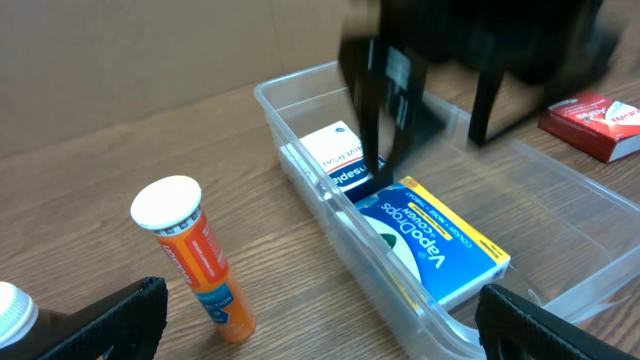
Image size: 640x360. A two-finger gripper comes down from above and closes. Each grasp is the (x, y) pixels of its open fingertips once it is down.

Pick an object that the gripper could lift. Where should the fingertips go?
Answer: [[137, 265], [233, 211]]

